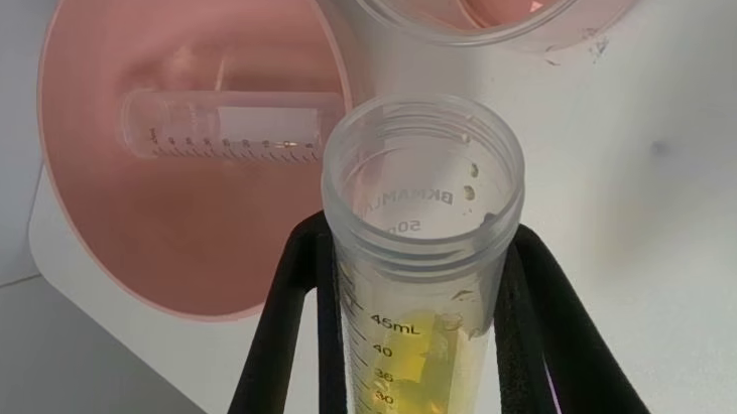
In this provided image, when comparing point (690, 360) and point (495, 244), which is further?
point (690, 360)

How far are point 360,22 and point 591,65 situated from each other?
0.100m

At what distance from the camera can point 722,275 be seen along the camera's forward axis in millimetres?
245

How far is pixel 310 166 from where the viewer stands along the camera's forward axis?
11.91 inches

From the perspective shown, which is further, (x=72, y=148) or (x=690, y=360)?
(x=72, y=148)

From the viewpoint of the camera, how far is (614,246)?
0.260m

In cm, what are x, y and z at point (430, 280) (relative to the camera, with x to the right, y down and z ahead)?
(1.0, 1.2, 10.6)

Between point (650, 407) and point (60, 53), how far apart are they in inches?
11.21

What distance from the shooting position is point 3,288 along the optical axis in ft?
1.310

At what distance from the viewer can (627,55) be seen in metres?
0.246

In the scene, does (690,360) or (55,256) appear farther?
(55,256)

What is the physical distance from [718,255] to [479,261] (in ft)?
0.588

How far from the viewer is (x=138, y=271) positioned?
27.7 cm

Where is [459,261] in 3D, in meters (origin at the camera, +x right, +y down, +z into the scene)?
(0.014, 0.009, 0.104)

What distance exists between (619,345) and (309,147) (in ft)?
0.493

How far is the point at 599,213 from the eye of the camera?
0.854ft

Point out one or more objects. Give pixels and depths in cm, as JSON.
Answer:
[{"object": "emptied tube", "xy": [231, 126], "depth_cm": 27.1}]

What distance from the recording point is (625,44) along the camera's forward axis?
246mm
